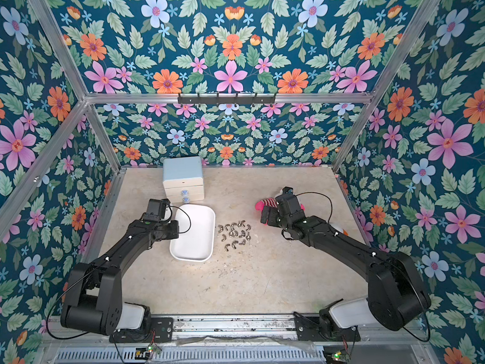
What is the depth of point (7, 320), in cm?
63.0
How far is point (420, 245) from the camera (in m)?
0.77
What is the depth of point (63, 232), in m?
0.86
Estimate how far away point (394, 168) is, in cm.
87.0
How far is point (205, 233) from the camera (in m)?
0.98
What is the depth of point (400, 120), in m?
0.84
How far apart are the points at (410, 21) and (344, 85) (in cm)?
24.7
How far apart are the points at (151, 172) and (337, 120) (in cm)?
94.1
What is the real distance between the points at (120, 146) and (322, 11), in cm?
99.4
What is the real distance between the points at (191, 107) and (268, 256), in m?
0.71
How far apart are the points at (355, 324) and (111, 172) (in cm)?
120.1
